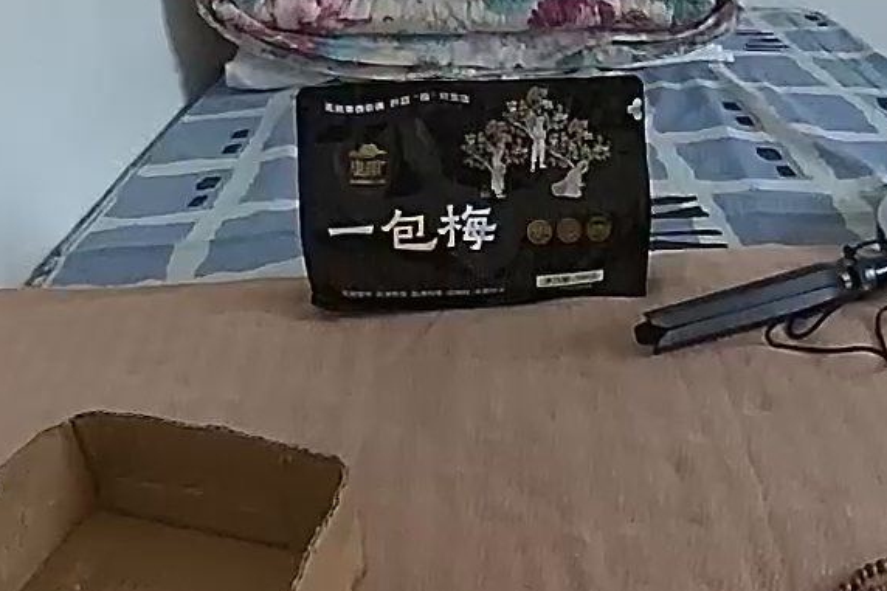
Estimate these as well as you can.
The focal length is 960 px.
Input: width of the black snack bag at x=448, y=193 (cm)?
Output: About 15.0 cm.
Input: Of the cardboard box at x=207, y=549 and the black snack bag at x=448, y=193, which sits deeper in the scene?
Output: I think the black snack bag.
